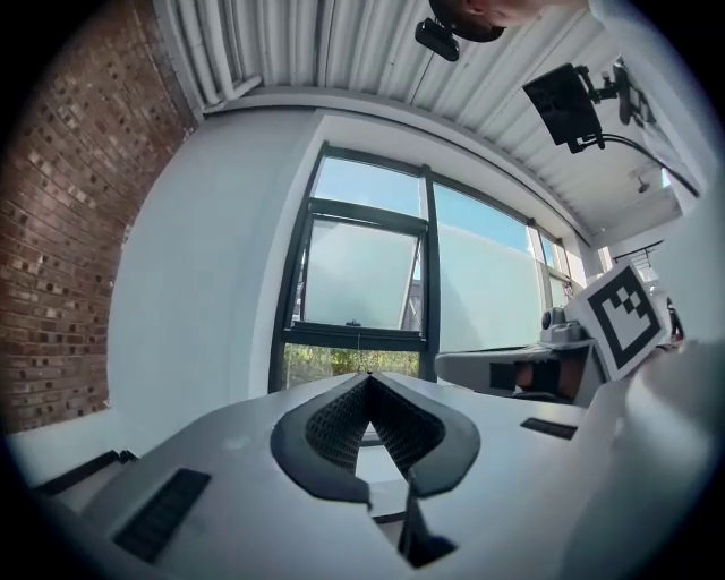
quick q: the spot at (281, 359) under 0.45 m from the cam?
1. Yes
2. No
2
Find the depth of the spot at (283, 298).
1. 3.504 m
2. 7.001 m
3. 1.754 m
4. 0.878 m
4
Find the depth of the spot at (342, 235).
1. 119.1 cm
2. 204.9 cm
1
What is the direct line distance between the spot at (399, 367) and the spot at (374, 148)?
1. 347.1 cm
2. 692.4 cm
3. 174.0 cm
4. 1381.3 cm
3
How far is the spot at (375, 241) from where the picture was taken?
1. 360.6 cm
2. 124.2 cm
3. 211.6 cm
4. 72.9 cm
2
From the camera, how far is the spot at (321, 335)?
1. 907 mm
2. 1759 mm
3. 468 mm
1
